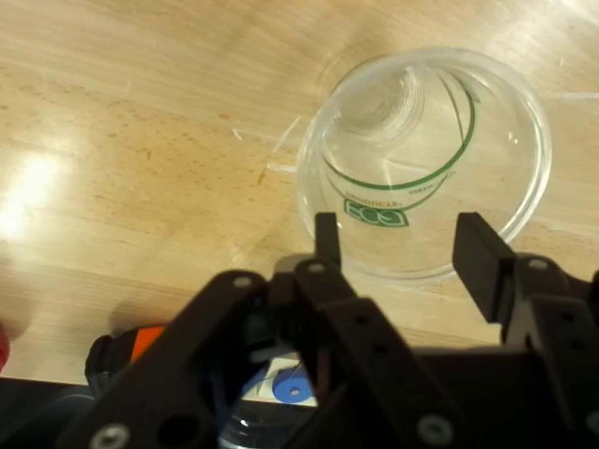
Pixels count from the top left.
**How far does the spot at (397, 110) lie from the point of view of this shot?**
Depth: 26.2cm.

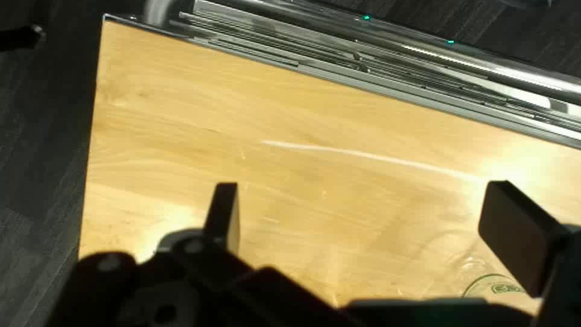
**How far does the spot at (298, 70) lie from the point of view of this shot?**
Depth: 41.9cm.

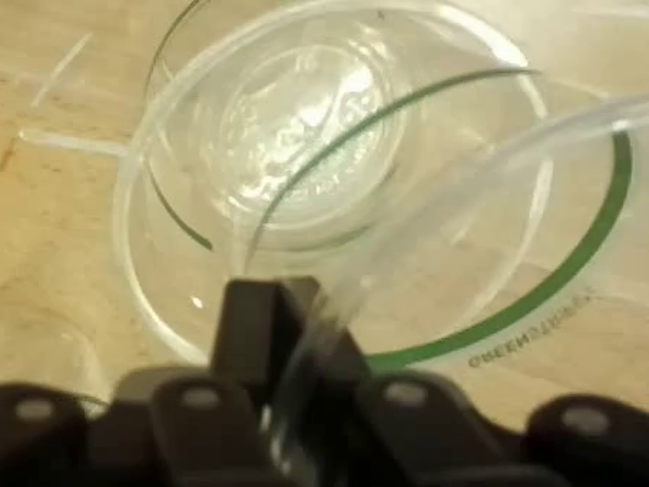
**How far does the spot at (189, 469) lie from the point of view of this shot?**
Depth: 10.6cm.

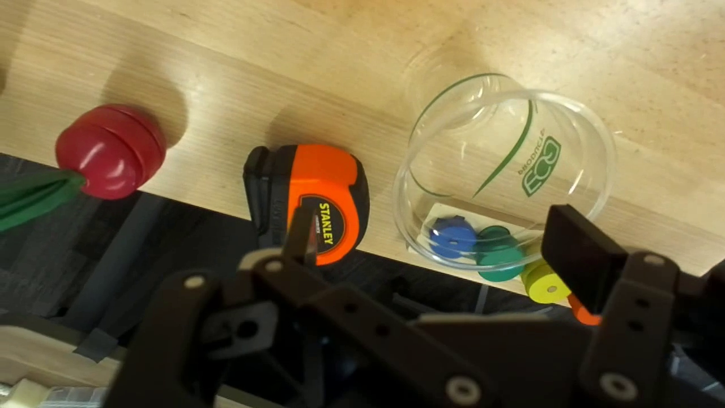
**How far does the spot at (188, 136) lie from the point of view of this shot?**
Depth: 30.0cm.

